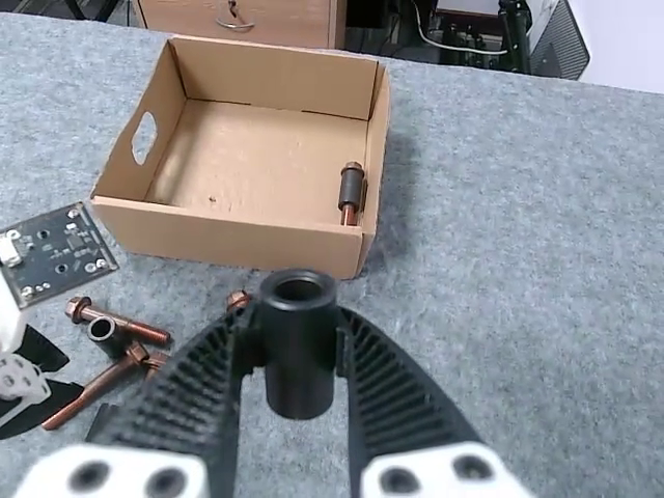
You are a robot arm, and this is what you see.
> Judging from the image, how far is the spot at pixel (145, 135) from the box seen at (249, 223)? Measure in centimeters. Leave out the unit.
19
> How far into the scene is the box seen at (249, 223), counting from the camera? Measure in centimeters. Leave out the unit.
30
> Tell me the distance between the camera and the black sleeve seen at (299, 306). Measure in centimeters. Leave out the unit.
12
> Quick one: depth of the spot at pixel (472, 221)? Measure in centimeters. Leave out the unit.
38
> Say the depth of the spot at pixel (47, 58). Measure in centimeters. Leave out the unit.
49
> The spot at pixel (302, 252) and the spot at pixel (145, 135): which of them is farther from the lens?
spot at pixel (145, 135)
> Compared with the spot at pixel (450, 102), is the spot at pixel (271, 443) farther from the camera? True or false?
false
